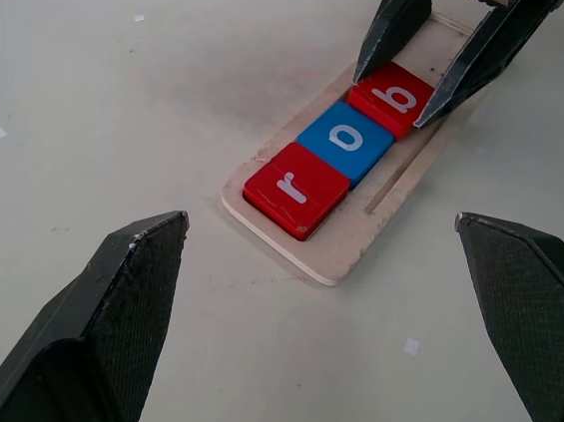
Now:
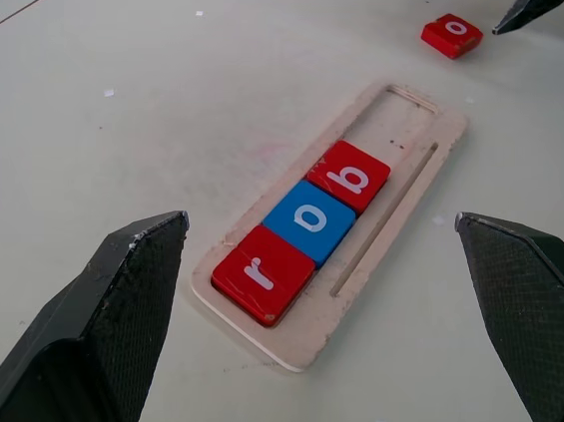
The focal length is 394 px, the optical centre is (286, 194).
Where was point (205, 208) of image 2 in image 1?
[236, 127]
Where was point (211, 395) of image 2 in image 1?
[241, 303]
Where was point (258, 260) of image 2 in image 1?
[291, 175]
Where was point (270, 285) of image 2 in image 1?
[303, 199]
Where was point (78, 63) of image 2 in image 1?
out of view
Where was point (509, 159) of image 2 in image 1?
[562, 89]
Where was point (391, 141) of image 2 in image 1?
[432, 69]
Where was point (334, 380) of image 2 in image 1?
[368, 296]
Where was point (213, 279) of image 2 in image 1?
[244, 192]
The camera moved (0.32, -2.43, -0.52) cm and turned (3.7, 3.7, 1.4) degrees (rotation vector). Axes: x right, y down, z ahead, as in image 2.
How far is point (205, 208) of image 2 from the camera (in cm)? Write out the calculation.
In image 1: (236, 127)
Lens distortion: small
With the camera's turn undone = (236, 127) rotated by (-3.7, -3.7, -1.4) degrees = (209, 154)
Shift in y = 154 − 208 = -54 px
Pixels from centre = 154 − 194 = -40 px
Depth = (focal length × move down − pixels from centre × move ahead) ÷ shift = (394 × (-2.43) − (-40) × (-0.52)) ÷ (-54) = (-957.42 − 20.8) ÷ (-54) = -978.22 ÷ (-54) = 18.1 cm
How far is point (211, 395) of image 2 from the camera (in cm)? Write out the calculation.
In image 1: (241, 303)
Lens distortion: small
With the camera's turn undone = (241, 303) rotated by (-3.7, -3.7, -1.4) degrees = (217, 334)
Shift in y = 334 − 395 = -61 px
Pixels from centre = 334 − 194 = 140 px
Depth = (focal length × move down − pixels from centre × move ahead) ÷ shift = (394 × (-2.43) − 140 × (-0.52)) ÷ (-61) = (-957.42 − (-72.8)) ÷ (-61) = -884.62 ÷ (-61) = 14.5 cm
